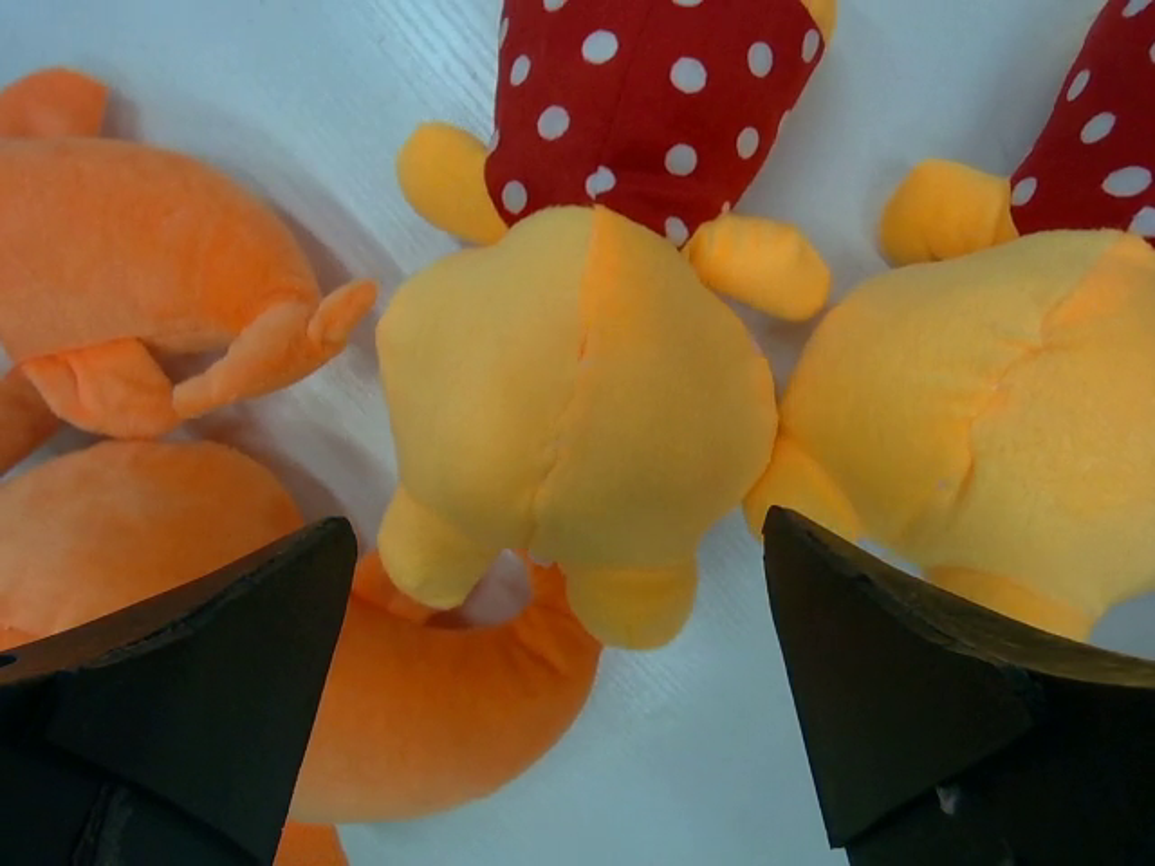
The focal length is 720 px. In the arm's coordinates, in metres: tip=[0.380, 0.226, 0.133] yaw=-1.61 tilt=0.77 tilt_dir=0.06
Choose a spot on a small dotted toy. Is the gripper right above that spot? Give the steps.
Small dotted toy: pixel (580, 392)
Going straight down, the gripper lands at: (566, 510)
Error right in the image ≈ 0.004 m
Error up in the image ≈ 0.028 m
Image right, in the arm's axes = (cos(yaw), sin(yaw)) = (cos(-1.61), sin(-1.61)) = (-0.039, -0.999)
Image up, in the arm's axes = (-sin(yaw), cos(yaw)) = (0.999, -0.039)
Move = error right × image right + error up × image up = 0.004 × (-0.039, -0.999) + 0.028 × (0.999, -0.039) = (0.028, -0.005) m
Goal = tip + move = (0.380, 0.226) + (0.028, -0.005) = (0.408, 0.221) m
Length of the move = √(0.028² + (-0.005)²) = 0.028 m
Lined up (within 0.02 m)? 0.028 ≥ 0.02, so no
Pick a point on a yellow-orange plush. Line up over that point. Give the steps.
Yellow-orange plush: pixel (138, 257)
Going straight down, the gripper lands at: (566, 510)
Error right in the image ≈ -0.127 m
Error up in the image ≈ 0.067 m
Image right, in the arm's axes = (cos(yaw), sin(yaw)) = (cos(-1.61), sin(-1.61)) = (-0.039, -0.999)
Image up, in the arm's axes = (-sin(yaw), cos(yaw)) = (0.999, -0.039)
Move = error right × image right + error up × image up = -0.127 × (-0.039, -0.999) + 0.067 × (0.999, -0.039) = (0.072, 0.124) m
Goal = tip + move = (0.380, 0.226) + (0.072, 0.124) = (0.452, 0.350) m
Length of the move = √(0.072² + 0.124²) = 0.143 m
Lined up already (within 0.02 m)? 0.143 ≥ 0.02, so no
